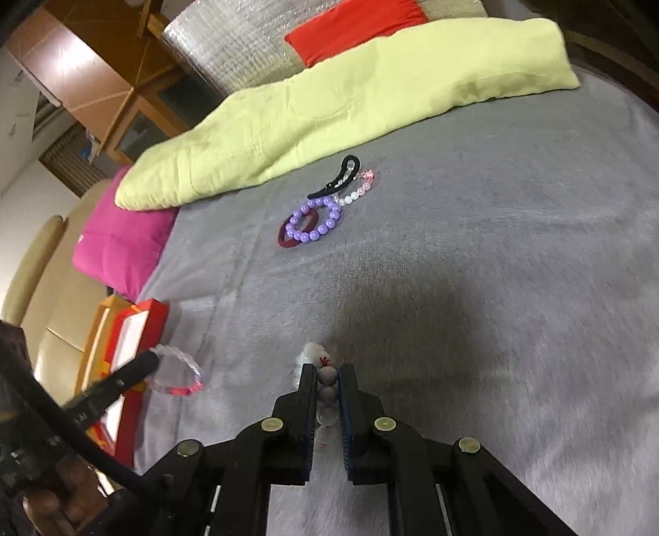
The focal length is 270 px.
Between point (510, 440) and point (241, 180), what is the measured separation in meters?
0.470

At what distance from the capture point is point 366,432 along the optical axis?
6.7 centimetres

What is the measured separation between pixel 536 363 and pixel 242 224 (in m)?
0.375

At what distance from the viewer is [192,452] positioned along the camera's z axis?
5.4cm

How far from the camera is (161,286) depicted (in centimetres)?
44.3

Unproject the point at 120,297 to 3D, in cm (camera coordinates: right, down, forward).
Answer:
(-48.8, 5.2, 50.2)

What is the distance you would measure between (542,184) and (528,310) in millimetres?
113

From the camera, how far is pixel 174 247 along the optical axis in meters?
0.511

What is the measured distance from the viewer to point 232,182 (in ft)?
1.414

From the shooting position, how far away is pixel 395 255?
0.651ft

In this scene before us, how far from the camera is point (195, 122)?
836mm

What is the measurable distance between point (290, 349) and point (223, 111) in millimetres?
655

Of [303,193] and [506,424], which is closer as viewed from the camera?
[506,424]

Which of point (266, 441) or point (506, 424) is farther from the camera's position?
point (506, 424)

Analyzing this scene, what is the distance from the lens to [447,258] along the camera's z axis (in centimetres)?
17.4

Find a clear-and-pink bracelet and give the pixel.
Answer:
(177, 372)

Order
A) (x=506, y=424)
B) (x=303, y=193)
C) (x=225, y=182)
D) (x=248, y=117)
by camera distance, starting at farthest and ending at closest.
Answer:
(x=225, y=182)
(x=248, y=117)
(x=303, y=193)
(x=506, y=424)

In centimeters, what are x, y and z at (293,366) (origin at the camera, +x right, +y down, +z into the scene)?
(-2.6, 7.1, 18.9)
